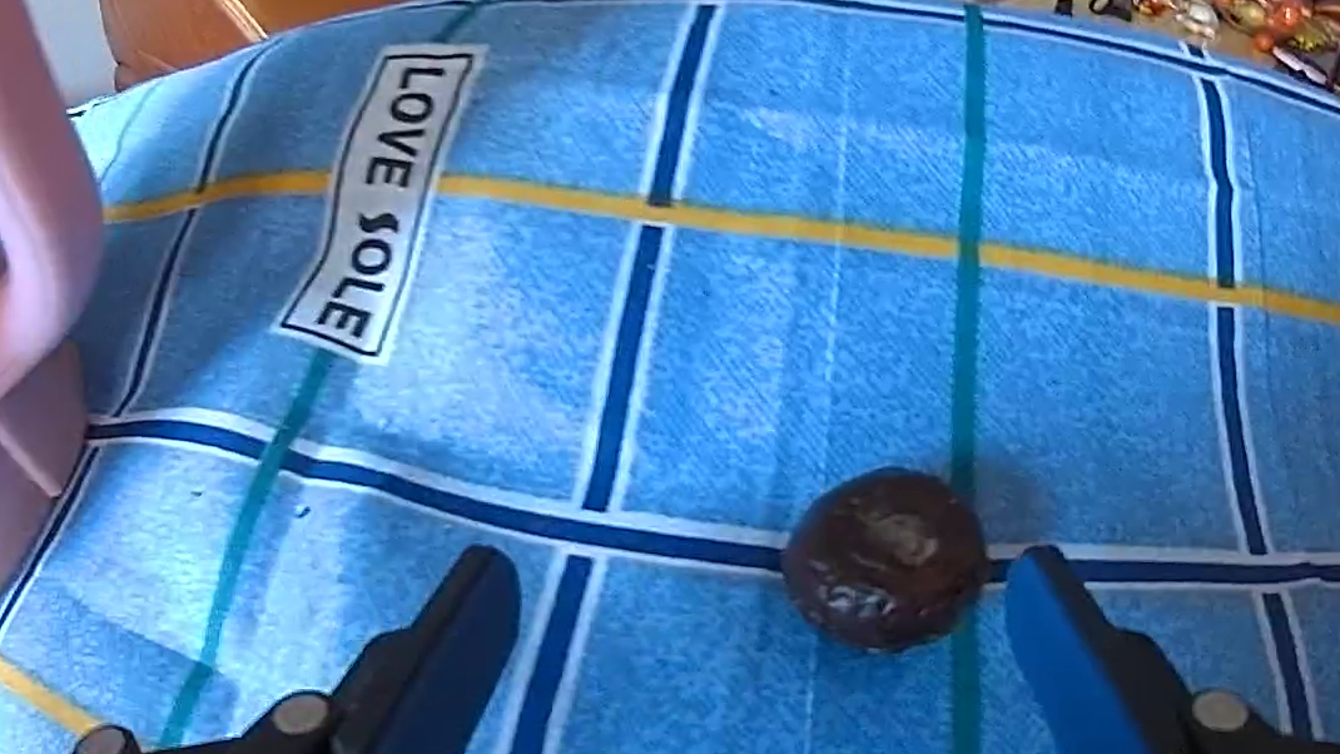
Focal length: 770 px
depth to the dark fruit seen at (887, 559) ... 12.9 cm.
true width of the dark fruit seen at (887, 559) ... 3.7 cm.
